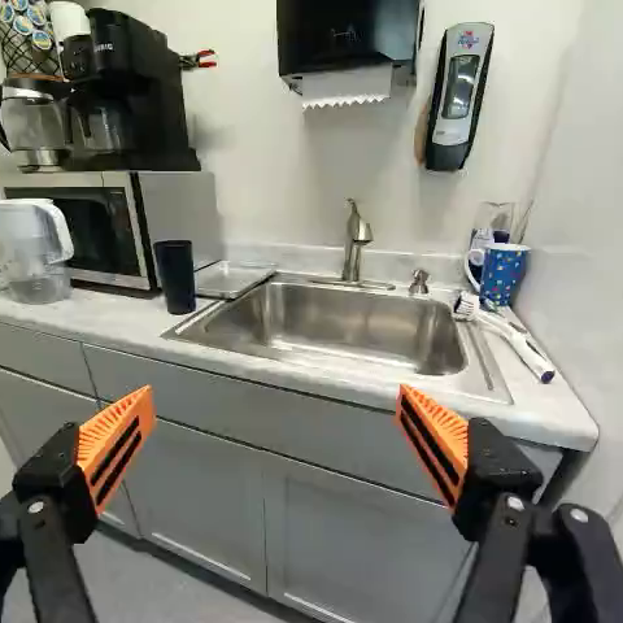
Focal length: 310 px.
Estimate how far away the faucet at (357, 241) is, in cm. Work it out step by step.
True span ~ 19.3 cm
Edges: (355, 282), (359, 215)
Apparent span = sqrt((359 - 355)**2 + (282 - 215)**2) = 67 px
Distance = focal length * true span / apparent span = 310 * 19.3 / 67 = 89.3 cm
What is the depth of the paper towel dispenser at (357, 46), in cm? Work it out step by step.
True span ~ 29.8 cm
Edges: (278, 46), (417, 46)
Apparent span = 417 - 278 = 139 px
Distance = focal length * true span / apparent span = 310 * 29.8 / 139 = 66.5 cm
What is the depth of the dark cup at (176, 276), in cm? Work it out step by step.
True span ~ 7.6 cm
Edges: (160, 278), (192, 276)
Apparent span = sqrt((192 - 160)**2 + (278 - 276)**2) = 32 px
Distance = focal length * true span / apparent span = 310 * 7.6 / 32 = 73.6 cm
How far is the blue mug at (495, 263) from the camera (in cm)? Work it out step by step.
True span ~ 13.7 cm
Edges: (488, 299), (500, 243)
Apparent span = sqrt((500 - 488)**2 + (299 - 243)**2) = 57 px
Distance = focal length * true span / apparent span = 310 * 13.7 / 57 = 74.5 cm
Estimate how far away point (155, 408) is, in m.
0.71
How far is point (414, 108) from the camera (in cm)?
83.1
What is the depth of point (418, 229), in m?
0.94
